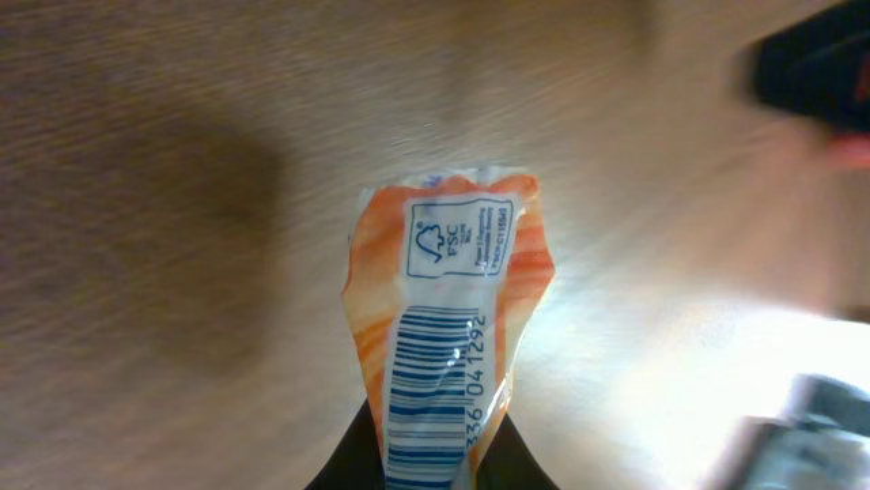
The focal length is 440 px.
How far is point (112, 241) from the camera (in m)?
0.096
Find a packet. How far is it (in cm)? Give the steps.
Pixel: (451, 270)
Endpoints: (355, 341), (527, 322)
Apparent size = √((527 − 355)² + (341 − 322)²) = 173 px
True size ≈ 2.7 cm
Depth = focal length × true size / apparent size = 440 × 2.7 / 173 = 6.9 cm
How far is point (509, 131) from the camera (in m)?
0.163
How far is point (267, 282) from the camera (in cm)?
11.9
